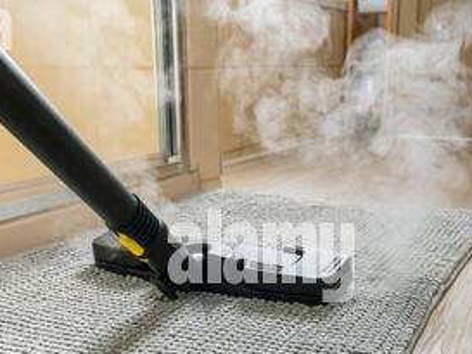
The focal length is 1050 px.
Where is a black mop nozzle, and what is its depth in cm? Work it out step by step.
Location: (239, 270)
Opposite edges: (94, 256), (350, 280)
Span in the image = √((350 − 94)² + (280 − 256)²) = 257 px
Physical span ≈ 28.0 cm
Distance from the camera = focal length × physical span / span in the image = 1050 × 28.0 / 257 = 114.4 cm
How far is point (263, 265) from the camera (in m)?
1.135
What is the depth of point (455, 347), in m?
1.041
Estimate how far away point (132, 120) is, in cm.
165.2
